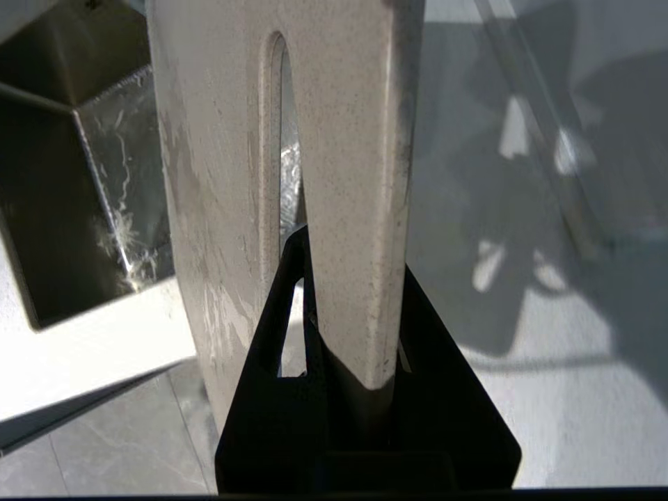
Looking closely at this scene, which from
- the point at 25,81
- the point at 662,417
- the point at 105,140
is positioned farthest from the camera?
the point at 105,140

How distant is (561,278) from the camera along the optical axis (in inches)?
16.91

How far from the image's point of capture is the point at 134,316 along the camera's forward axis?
1.771 feet

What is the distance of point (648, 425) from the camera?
1.363 ft

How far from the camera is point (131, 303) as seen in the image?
0.543m

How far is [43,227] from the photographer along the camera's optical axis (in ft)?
2.386

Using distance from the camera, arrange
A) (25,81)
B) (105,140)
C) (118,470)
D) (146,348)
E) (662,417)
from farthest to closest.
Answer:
1. (118,470)
2. (105,140)
3. (25,81)
4. (146,348)
5. (662,417)

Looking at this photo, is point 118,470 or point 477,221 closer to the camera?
point 477,221

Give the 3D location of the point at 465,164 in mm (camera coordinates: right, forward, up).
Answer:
(126, 449, 83)

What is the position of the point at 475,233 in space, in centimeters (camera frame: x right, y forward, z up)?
(13.5, 44.7, 1.6)

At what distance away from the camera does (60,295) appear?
714 millimetres

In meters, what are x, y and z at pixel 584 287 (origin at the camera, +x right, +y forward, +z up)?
(0.224, 0.425, -0.033)

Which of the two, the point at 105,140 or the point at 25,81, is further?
the point at 105,140

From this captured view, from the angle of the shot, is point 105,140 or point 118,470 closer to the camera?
point 105,140

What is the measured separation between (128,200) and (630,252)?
0.795 metres

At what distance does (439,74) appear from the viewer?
458 millimetres

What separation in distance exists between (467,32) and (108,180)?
0.706m

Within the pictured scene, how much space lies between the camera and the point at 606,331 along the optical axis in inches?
16.61

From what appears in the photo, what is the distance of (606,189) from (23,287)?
2.401ft

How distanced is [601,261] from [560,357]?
94mm

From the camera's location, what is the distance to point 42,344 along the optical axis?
22.87 inches

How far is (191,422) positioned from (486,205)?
1383 millimetres

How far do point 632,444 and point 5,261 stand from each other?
2.580 feet
